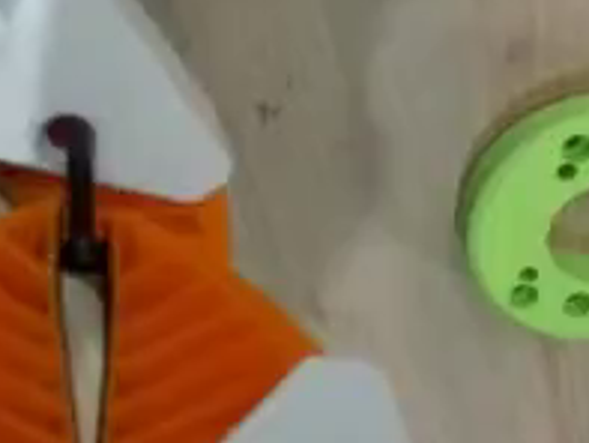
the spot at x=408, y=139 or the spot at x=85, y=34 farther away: the spot at x=408, y=139
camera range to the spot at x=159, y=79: 201 mm
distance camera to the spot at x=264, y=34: 376 mm
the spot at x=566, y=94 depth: 395 mm
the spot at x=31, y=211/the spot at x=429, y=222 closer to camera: the spot at x=31, y=211
